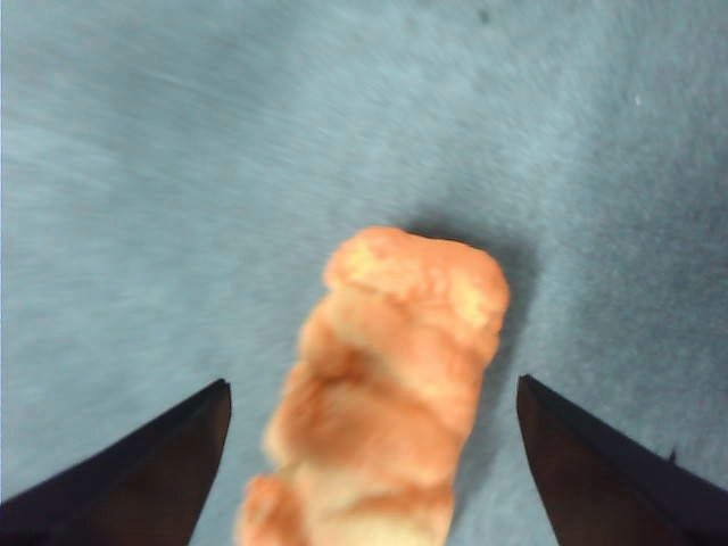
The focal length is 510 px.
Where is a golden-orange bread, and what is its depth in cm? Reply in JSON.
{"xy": [370, 427], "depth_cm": 13.6}
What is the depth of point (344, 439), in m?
0.14
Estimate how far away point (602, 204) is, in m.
0.17
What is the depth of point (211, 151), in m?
0.20
